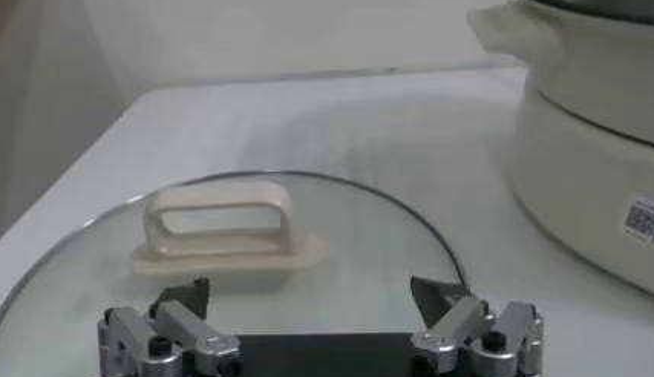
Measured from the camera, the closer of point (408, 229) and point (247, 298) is point (247, 298).
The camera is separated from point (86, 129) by 71.5 cm.
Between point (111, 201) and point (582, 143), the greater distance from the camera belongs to point (111, 201).
